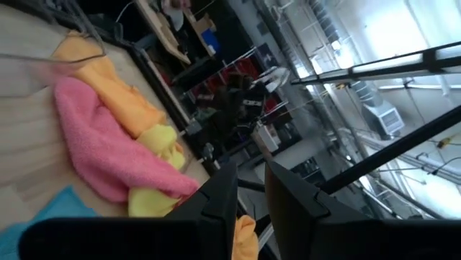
What is the separation between the fingertips and the pink towel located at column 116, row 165 in centimetres?
Answer: Roughly 25.5 centimeters
